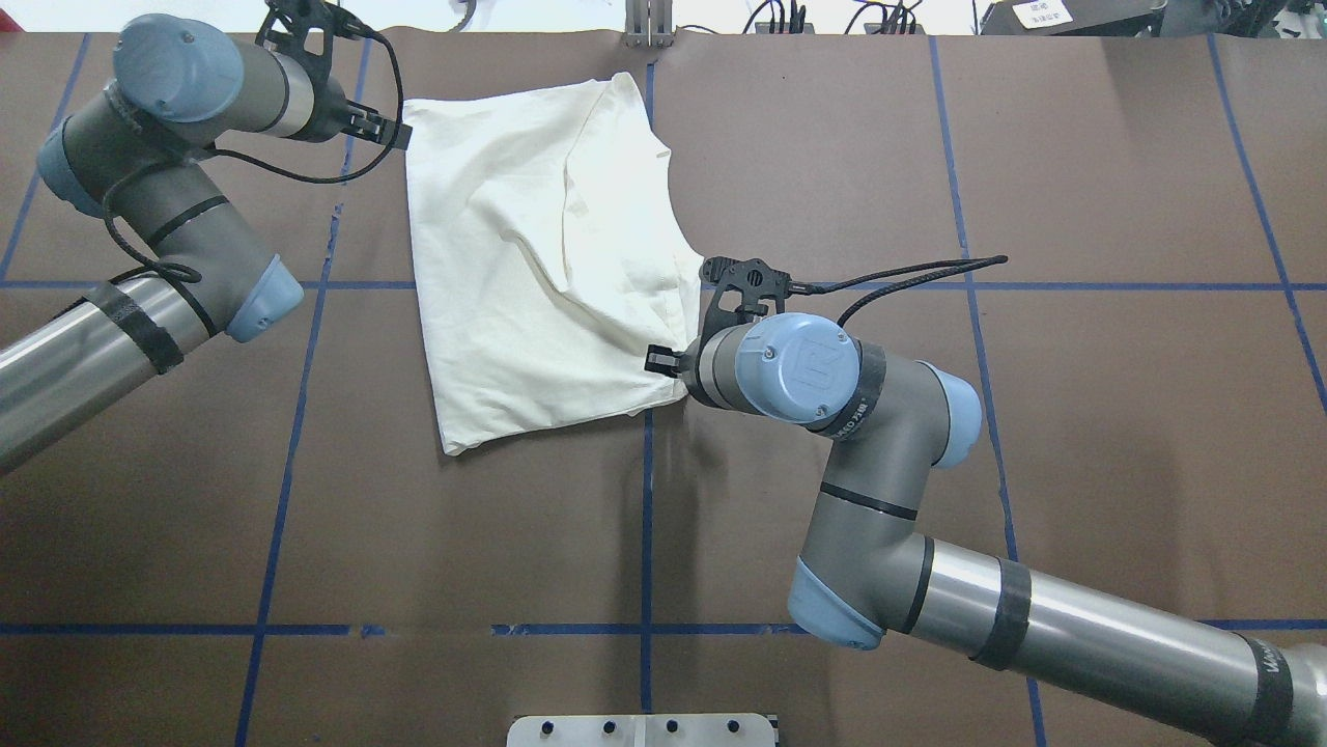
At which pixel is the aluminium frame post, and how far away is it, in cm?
(647, 23), 99.0 cm
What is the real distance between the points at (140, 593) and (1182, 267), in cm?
126.5
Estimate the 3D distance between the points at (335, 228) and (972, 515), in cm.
84.2
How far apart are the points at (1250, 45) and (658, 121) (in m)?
0.860
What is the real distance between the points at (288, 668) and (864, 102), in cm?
98.0
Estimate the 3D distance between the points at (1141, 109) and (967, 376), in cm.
49.2
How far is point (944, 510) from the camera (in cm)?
80.1
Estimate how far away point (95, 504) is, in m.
0.793
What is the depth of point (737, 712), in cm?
72.1
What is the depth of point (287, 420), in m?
0.829
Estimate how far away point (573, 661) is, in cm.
74.3
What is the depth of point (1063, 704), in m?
0.737
